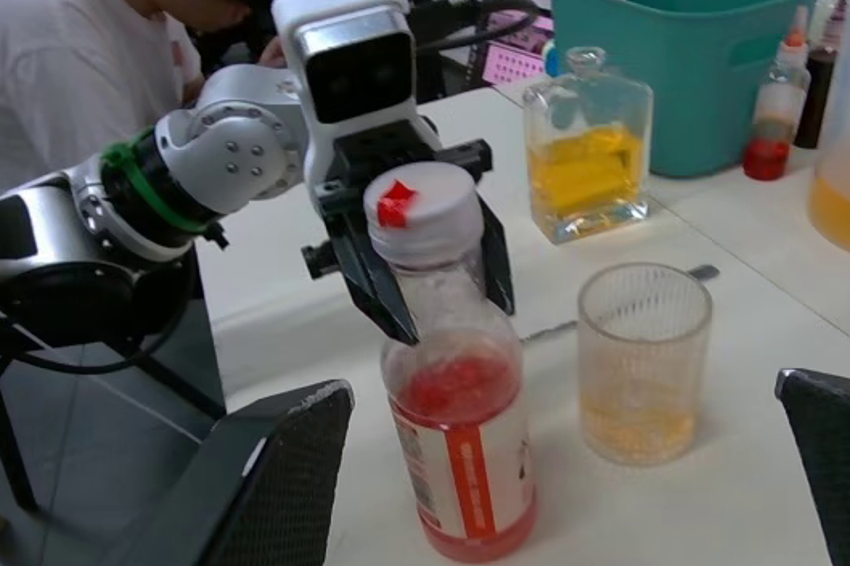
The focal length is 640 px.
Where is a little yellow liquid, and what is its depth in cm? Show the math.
Position in the image: (635, 426)
Opposite edges: (583, 428), (692, 441)
Size in the image = √((692 − 583)² + (441 − 428)²) = 110 px
Actual size ≈ 6.3 cm
Distance = focal length × actual size / size in the image = 640 × 6.3 / 110 = 36.7 cm
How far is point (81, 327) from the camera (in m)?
0.35
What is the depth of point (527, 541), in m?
0.33
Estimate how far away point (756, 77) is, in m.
0.55
